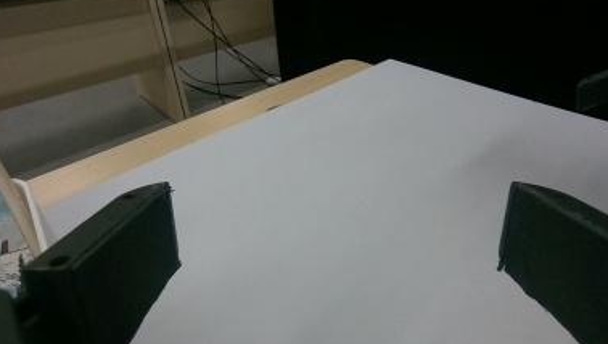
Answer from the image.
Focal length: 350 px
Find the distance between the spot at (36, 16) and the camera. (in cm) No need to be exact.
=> 122 centimetres.
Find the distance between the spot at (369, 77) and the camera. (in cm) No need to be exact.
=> 58 centimetres.
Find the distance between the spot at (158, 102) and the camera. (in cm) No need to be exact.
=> 188 centimetres.
